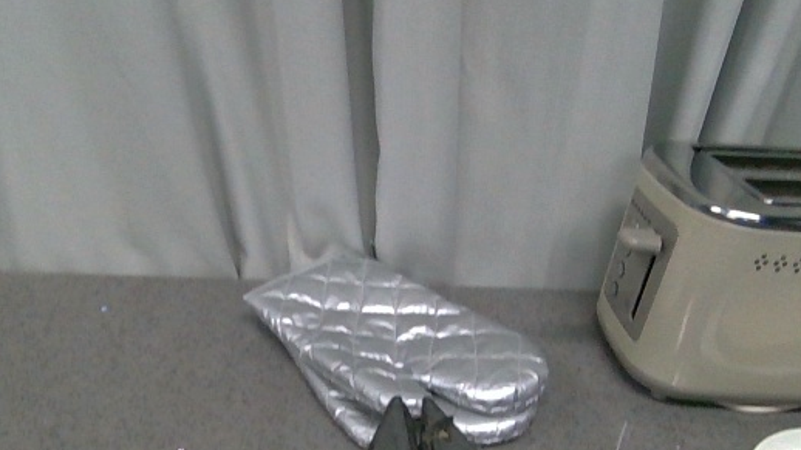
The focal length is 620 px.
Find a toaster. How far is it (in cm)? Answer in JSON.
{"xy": [718, 306], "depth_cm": 47.7}
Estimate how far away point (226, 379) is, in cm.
55.6
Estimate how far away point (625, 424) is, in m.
0.521
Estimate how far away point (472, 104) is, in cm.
60.2
